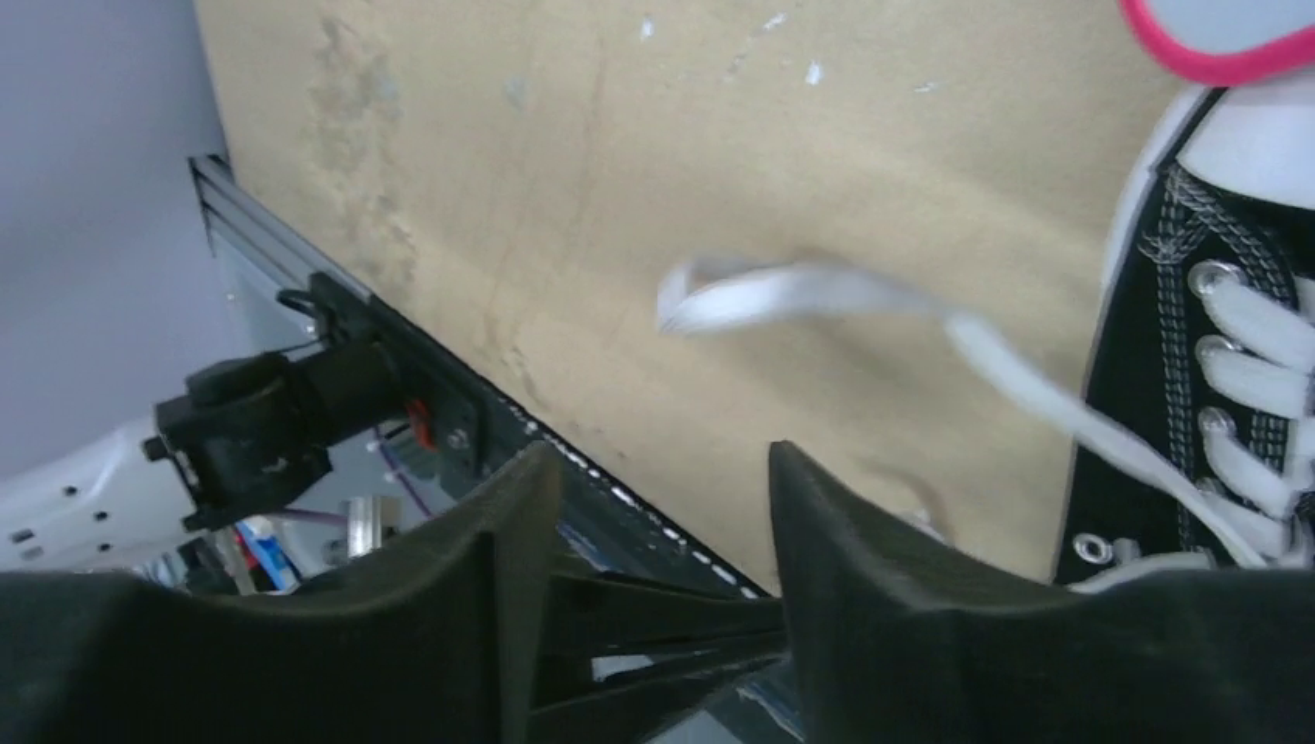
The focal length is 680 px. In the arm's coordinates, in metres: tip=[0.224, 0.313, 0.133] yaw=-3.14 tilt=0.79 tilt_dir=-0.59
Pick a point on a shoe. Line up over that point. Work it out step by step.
Shoe: pixel (1157, 358)
Going straight down, the gripper lands at: (888, 301)
Gap right in the image: about 0.079 m
Gap up in the image: about 0.015 m (as if seen from straight overhead; perspective puts the point's pixel below the landing spot)
Image right, in the arm's axes = (cos(yaw), sin(yaw)) = (cos(-3.14), sin(-3.14)) = (-1.000, -0.002)
Image up, in the arm's axes = (-sin(yaw), cos(yaw)) = (0.002, -1.000)
Move = gap right * image right + gap up * image up = 0.079 * (-1.000, -0.002) + 0.015 * (0.002, -1.000) = (-0.079, -0.015) m
Target = tip + move = (0.224, 0.313) + (-0.079, -0.015) = (0.145, 0.298) m
Length of the move = sqrt((-0.079)^2 + (-0.015)^2) = 0.080 m
Already lined up (within 0.02 m)? 0.080 >= 0.02, so no
